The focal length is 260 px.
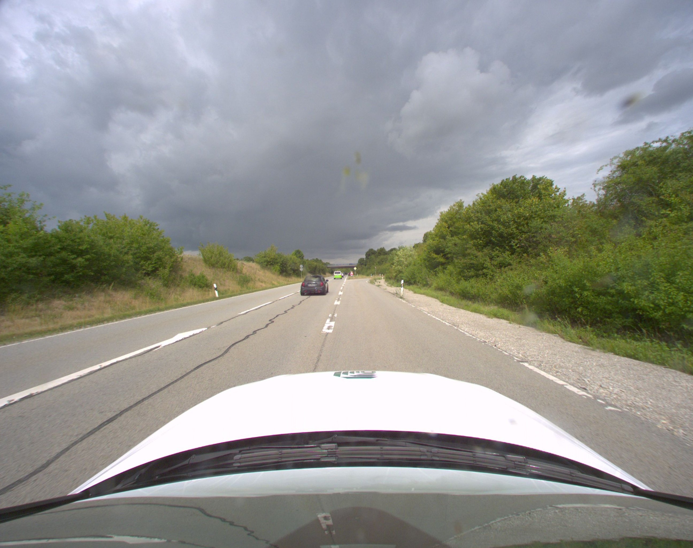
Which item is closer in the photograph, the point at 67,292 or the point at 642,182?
the point at 642,182

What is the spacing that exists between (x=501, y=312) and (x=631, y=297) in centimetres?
390

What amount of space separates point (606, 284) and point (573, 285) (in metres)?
0.78

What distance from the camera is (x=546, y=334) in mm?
6854

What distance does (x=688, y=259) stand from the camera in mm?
5368

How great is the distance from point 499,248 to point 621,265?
8.72m

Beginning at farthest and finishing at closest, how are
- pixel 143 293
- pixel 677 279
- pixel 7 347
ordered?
pixel 143 293 → pixel 7 347 → pixel 677 279

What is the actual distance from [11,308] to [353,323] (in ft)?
42.2

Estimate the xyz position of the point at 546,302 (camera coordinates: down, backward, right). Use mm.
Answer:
(1007, -8755, 6602)

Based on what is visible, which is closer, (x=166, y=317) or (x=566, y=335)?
(x=566, y=335)

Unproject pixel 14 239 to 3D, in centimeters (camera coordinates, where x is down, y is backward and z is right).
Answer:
(-139, -1122, -1457)

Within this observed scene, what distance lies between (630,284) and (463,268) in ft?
37.8

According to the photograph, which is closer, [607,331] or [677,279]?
[677,279]

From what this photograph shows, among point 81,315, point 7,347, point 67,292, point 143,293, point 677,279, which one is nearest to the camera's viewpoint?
point 677,279

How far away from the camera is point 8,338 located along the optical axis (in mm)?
6822

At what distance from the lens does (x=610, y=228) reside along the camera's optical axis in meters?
9.48

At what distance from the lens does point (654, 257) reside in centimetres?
562

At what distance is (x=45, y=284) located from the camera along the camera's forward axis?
1145 cm

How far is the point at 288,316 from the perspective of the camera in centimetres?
902

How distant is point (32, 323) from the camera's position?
9241 mm

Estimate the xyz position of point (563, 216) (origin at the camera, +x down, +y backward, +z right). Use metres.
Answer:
(-2.78, -13.12, 10.73)

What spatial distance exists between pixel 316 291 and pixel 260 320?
8533 mm

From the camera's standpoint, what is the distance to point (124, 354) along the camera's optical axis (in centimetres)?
506
